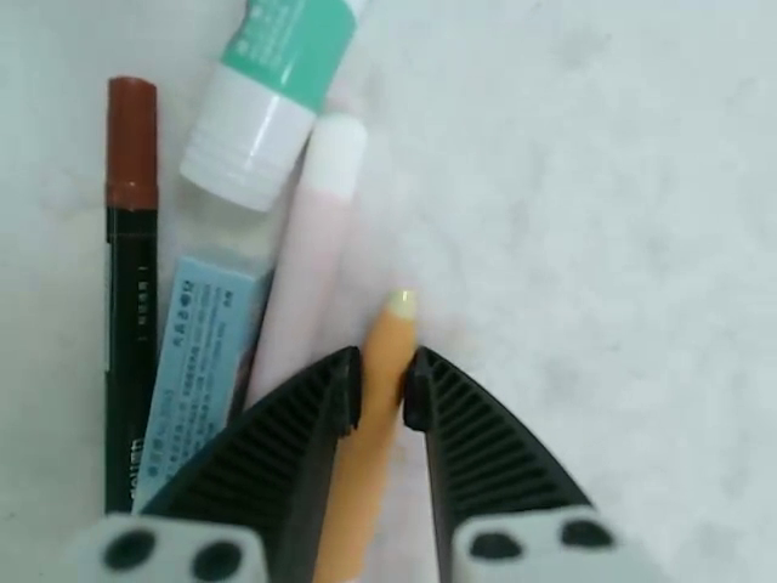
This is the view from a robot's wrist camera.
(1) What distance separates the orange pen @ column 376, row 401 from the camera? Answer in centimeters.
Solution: 13.2cm
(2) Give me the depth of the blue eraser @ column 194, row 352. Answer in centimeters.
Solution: 12.9cm
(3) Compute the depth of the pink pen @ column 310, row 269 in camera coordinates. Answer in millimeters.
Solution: 133mm
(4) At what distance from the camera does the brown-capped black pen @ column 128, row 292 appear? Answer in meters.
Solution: 0.131m
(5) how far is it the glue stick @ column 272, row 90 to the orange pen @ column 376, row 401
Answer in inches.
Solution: 2.9in
